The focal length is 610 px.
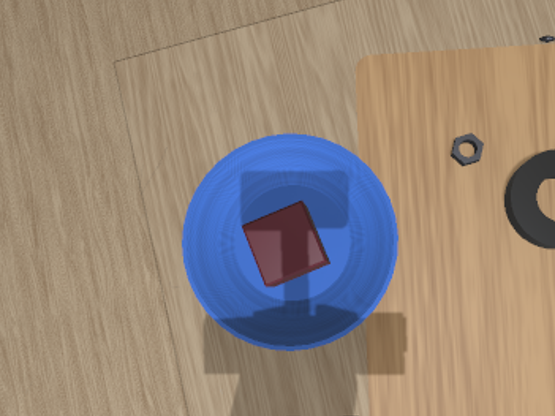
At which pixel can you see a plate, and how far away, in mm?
[339,222], 425 mm

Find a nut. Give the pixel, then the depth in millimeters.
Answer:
[473,143], 415 millimeters

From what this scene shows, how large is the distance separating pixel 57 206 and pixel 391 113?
0.84 meters

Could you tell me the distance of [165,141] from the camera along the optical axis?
45.5 centimetres

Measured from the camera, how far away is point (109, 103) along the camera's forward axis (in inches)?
44.60

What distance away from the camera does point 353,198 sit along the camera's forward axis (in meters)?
0.42

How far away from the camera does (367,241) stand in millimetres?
413

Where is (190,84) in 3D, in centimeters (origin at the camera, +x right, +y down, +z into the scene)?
(-6.3, -9.1, 45.8)

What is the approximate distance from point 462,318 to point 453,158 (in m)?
0.11

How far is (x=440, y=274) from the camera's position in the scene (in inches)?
16.30

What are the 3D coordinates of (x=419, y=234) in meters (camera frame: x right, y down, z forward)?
(0.099, 0.019, 0.419)

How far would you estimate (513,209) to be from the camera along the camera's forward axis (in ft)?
1.29

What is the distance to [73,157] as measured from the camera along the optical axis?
3.705ft

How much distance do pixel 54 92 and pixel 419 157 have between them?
0.90 meters

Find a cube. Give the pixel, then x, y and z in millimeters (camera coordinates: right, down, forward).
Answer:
[285, 244], at (6, 23, 385)

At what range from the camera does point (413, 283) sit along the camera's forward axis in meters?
0.42
